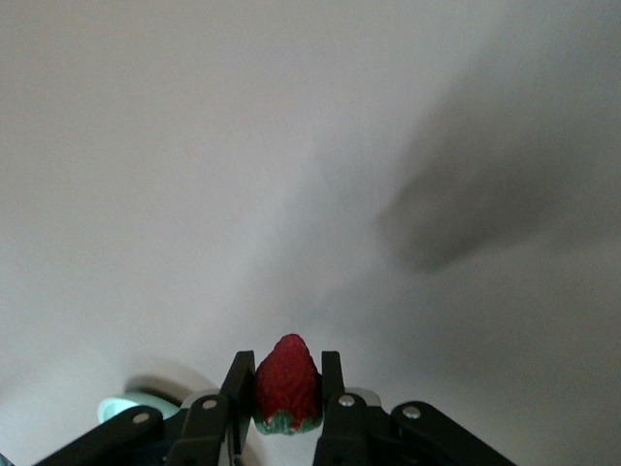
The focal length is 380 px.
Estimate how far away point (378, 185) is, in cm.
18.7
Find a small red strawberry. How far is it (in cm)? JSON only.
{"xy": [287, 379], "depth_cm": 13.9}
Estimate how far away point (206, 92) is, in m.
0.206
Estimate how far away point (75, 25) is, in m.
0.224
